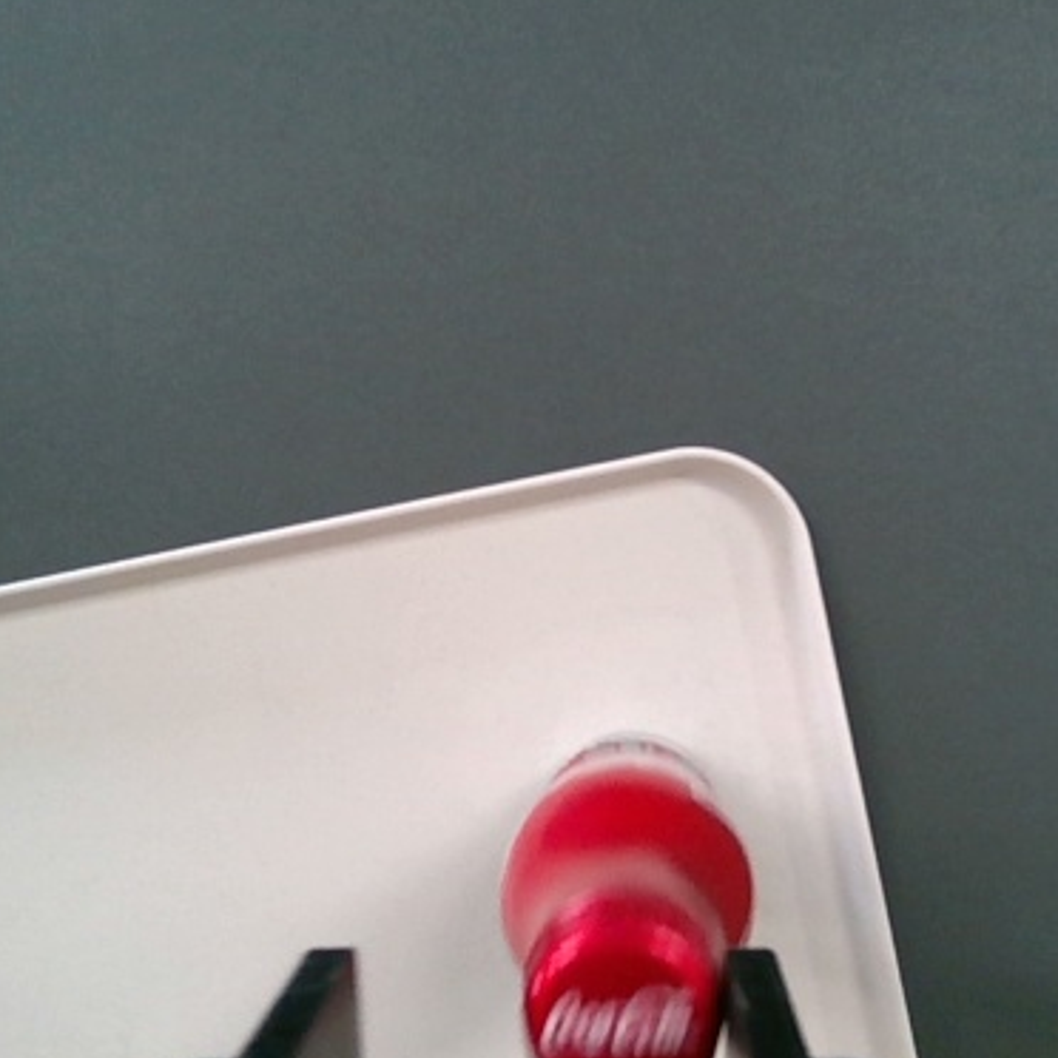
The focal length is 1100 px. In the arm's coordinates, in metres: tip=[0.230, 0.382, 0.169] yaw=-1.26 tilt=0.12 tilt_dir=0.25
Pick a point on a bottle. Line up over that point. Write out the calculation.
Bottle: at (629, 937)
Spot straight below the gripper: (524, 1000)
Gap right in the picture ~ 0.015 m
Gap up in the picture ~ 0.012 m
Picture right, in the arm's axes = (cos(yaw), sin(yaw)) = (cos(-1.26), sin(-1.26)) = (0.306, -0.952)
Picture up, in the arm's axes = (-sin(yaw), cos(yaw)) = (0.952, 0.306)
Move = gap right * picture right + gap up * picture up = 0.015 * (0.306, -0.952) + 0.012 * (0.952, 0.306) = (0.016, -0.011) m
Target = tip + move = (0.230, 0.382) + (0.016, -0.011) = (0.246, 0.371) m
Length of the move = sqrt(0.016**2 + (-0.011)**2) = 0.019 m
Lined up to begin with (within 0.02 m)? 0.019 < 0.02, so yes
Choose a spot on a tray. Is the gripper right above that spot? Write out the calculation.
Tray: at (100, 797)
Spot straight below the gripper: (524, 1000)
Gap right in the picture ~ -0.138 m
Gap up in the picture ~ 0.003 m
Picture right, in the arm's axes = (cos(yaw), sin(yaw)) = (cos(-1.26), sin(-1.26)) = (0.306, -0.952)
Picture up, in the arm's axes = (-sin(yaw), cos(yaw)) = (0.952, 0.306)
Move = gap right * picture right + gap up * picture up = -0.138 * (0.306, -0.952) + 0.003 * (0.952, 0.306) = (-0.039, 0.132) m
Target = tip + move = (0.230, 0.382) + (-0.039, 0.132) = (0.191, 0.514) m
Length of the move = sqrt((-0.039)**2 + 0.132**2) = 0.138 m
Lined up (within 0.02 m)? 0.138 >= 0.02, so no
